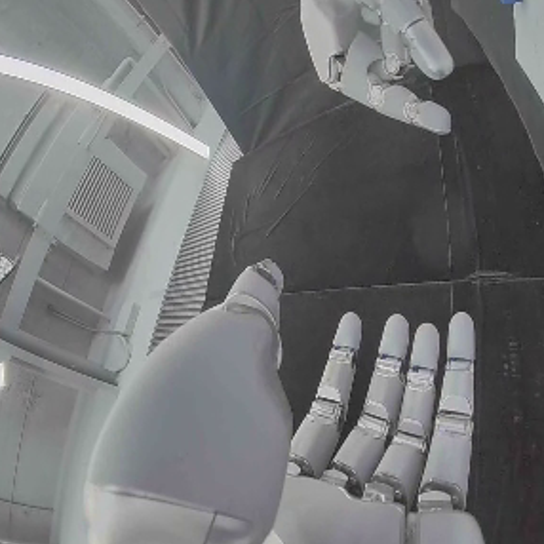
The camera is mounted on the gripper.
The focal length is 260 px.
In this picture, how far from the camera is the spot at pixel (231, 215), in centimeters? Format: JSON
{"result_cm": 144}
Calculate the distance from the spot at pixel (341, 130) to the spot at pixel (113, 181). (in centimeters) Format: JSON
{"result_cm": 196}
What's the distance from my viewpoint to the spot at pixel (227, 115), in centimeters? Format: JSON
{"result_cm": 144}
